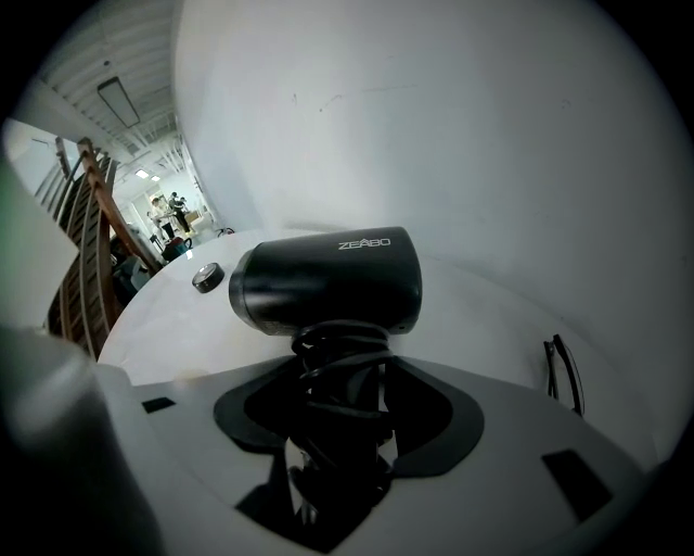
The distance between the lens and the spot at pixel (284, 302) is 0.095 meters.
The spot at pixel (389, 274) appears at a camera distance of 0.090 meters.
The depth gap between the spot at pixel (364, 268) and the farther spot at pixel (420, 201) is 0.160 meters.
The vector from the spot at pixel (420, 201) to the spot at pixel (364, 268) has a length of 0.233 meters.
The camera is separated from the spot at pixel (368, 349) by 0.087 meters.
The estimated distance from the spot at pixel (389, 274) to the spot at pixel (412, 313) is 0.027 meters.
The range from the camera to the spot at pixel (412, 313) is 0.091 meters.
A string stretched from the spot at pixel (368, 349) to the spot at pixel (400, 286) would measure 0.040 meters.
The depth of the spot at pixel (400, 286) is 0.088 meters.
